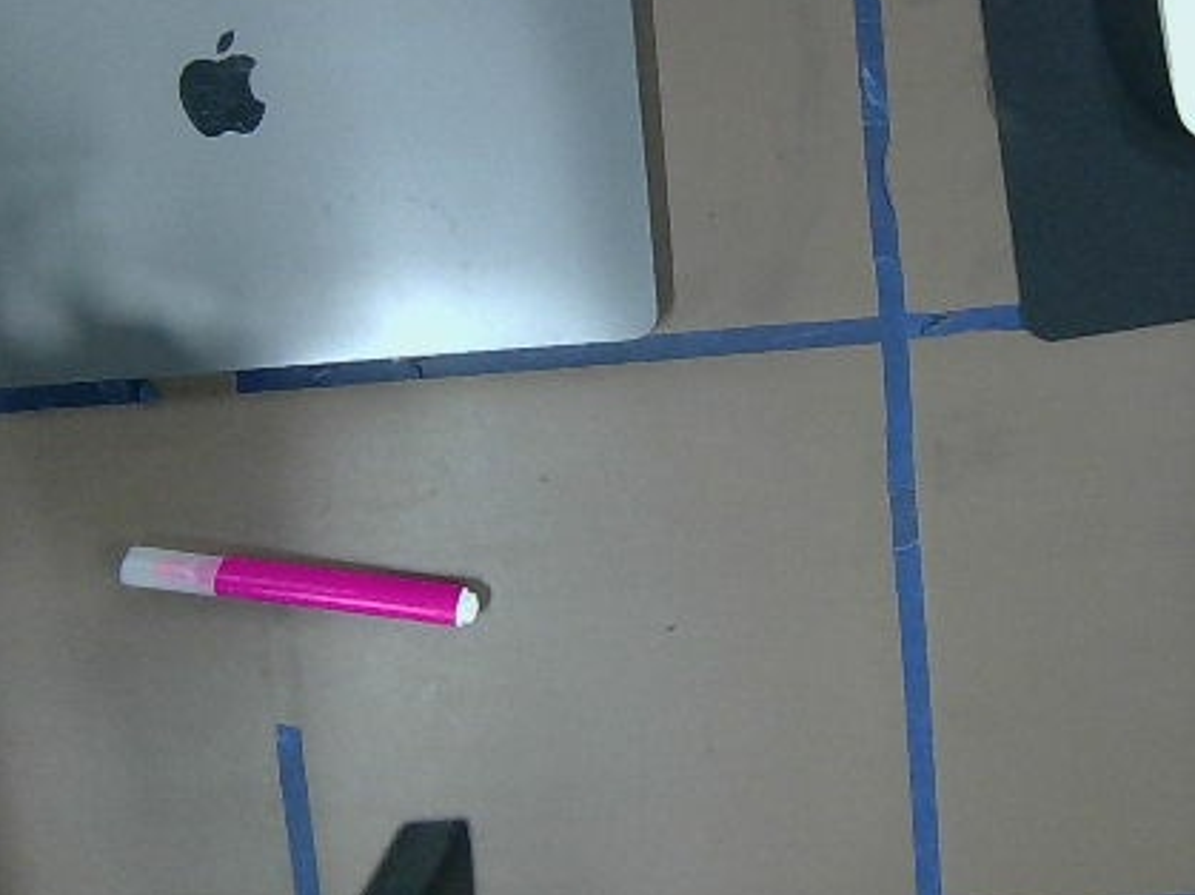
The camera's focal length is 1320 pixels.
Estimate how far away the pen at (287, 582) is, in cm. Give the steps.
Real size ≈ 13.9 cm
Endpoints: (124, 562), (481, 606)
Size in pixels = sqrt((481 - 124)^2 + (606 - 562)^2) = 360 px
Depth = focal length * real size / size in pixels = 1320 * 13.9 / 360 = 51.0 cm
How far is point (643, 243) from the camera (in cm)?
49.1
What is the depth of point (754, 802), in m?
0.521
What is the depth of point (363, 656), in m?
0.514
